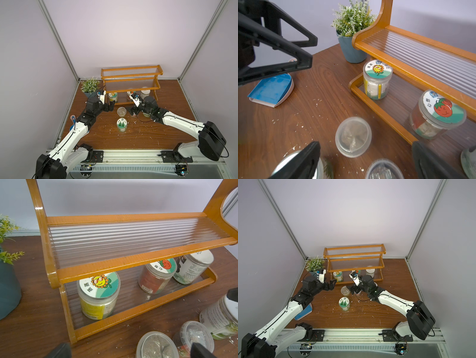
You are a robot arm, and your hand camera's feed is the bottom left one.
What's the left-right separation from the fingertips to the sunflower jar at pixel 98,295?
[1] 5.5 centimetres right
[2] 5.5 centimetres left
2

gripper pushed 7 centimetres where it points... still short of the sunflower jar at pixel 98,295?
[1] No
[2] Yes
2

